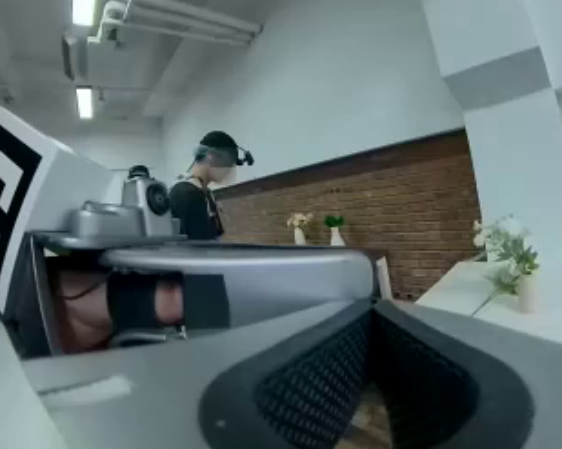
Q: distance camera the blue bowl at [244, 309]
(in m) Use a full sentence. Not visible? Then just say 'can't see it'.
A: can't see it
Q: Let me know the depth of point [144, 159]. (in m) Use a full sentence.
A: The camera sees point [144, 159] at a depth of 5.30 meters.
